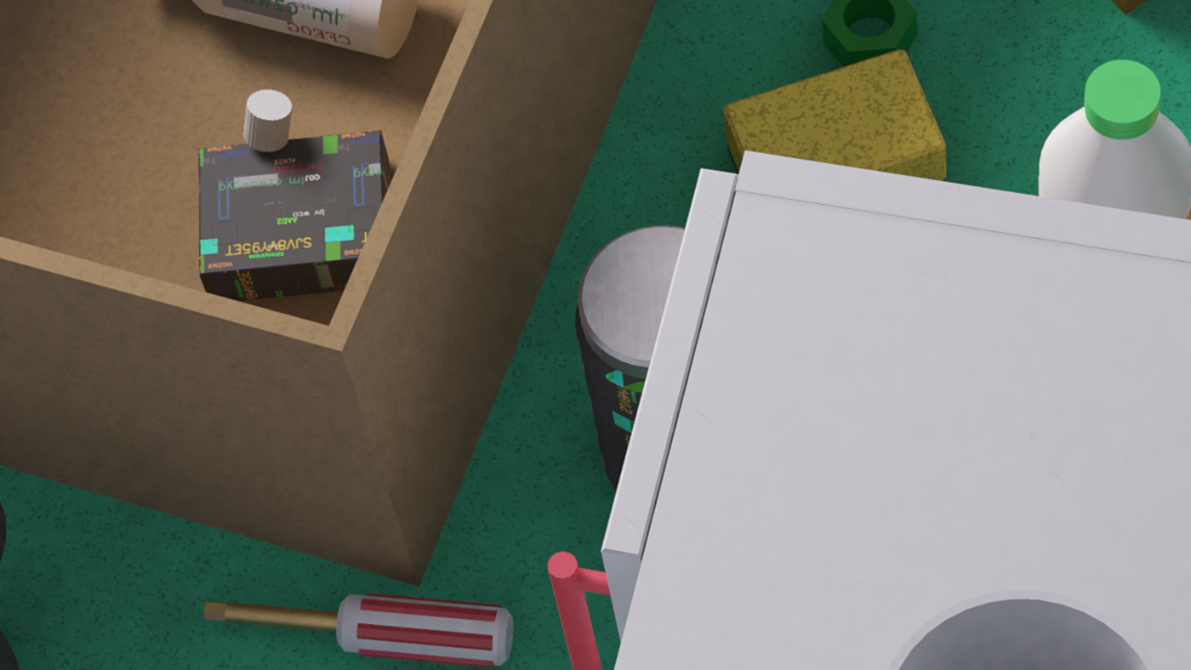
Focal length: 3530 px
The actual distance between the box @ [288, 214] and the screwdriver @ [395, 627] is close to 0.21 metres.
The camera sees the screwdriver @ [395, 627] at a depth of 1.52 metres.
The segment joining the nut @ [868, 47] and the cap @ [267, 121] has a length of 0.28 metres.
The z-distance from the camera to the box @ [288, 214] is 1.62 metres.
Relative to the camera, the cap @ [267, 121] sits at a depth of 1.62 metres.
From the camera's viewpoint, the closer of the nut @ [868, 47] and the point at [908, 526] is the point at [908, 526].
